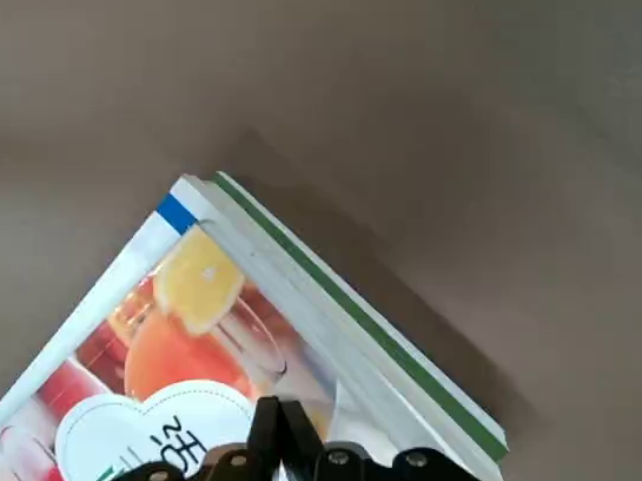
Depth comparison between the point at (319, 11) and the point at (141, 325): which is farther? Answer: I'd go with the point at (319, 11).
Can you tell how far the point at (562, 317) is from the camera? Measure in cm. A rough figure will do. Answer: The point at (562, 317) sits about 19 cm away.
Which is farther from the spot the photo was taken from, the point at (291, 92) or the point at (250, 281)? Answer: Looks like the point at (291, 92).
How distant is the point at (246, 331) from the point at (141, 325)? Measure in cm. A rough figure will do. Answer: Just about 4 cm.
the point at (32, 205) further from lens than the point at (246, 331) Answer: yep
